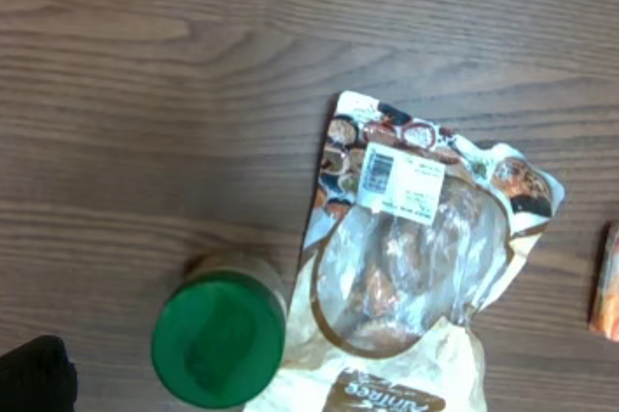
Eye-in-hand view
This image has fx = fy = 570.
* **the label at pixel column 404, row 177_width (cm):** 4.8
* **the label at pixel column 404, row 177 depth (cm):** 34.0
